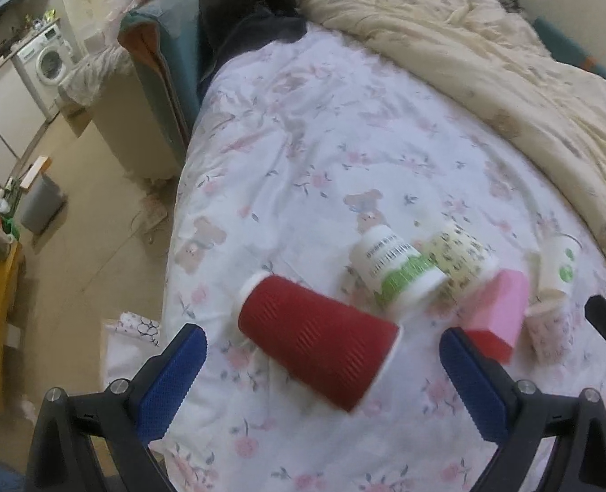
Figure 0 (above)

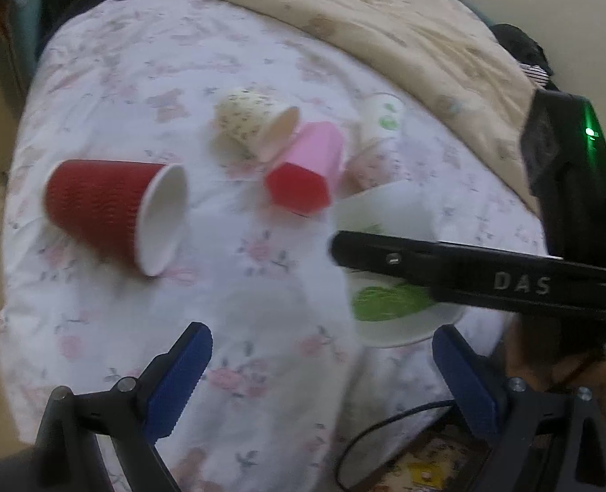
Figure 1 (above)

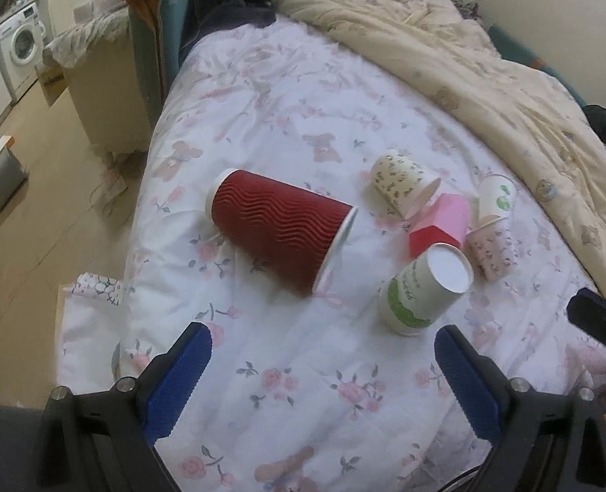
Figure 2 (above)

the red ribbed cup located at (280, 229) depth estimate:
22 cm.
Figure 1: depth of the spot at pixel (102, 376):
15 cm.
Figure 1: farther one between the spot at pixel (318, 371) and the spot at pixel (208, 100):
The spot at pixel (208, 100).
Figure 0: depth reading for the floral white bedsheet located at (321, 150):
36 cm.
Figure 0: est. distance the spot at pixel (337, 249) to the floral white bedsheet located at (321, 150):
15 cm.
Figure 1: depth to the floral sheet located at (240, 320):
22 cm.
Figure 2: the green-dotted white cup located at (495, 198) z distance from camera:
33 cm.
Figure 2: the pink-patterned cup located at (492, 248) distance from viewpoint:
29 cm.
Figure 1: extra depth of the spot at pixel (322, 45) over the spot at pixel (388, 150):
15 cm.
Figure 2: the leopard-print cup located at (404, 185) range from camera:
30 cm.
